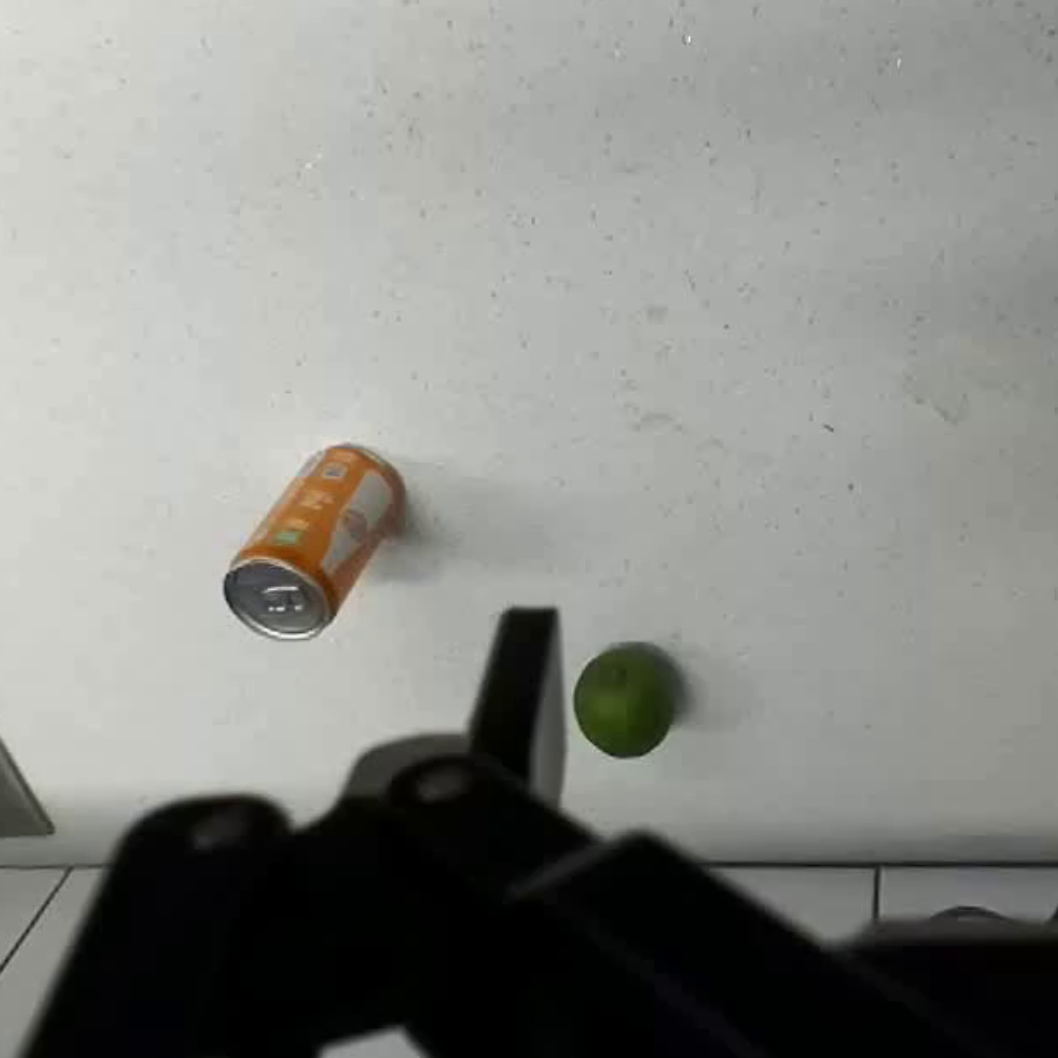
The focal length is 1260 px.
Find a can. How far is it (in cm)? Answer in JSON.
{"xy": [328, 523], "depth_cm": 63.1}
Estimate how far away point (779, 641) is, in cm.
71.7
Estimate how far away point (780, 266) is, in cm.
58.9
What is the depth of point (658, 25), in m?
0.536
